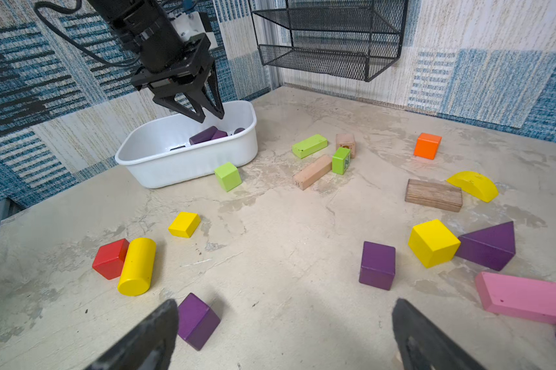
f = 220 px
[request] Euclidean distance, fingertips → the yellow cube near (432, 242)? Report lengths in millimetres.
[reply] 184 mm
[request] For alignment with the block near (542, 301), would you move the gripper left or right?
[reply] right
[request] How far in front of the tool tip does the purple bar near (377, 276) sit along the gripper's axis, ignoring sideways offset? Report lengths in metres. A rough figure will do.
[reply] 0.09 m
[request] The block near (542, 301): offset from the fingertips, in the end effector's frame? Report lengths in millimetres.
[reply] 209 mm right; 67 mm down; 61 mm forward
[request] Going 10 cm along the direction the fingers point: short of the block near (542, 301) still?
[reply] no
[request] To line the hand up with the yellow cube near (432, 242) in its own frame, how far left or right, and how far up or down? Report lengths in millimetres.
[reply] 141 mm right; 48 mm down
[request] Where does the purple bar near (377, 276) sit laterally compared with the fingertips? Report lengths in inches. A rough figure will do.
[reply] 3 in right
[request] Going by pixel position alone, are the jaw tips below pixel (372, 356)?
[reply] no
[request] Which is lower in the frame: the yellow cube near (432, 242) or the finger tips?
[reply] the finger tips
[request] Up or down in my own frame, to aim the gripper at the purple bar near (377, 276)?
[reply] down
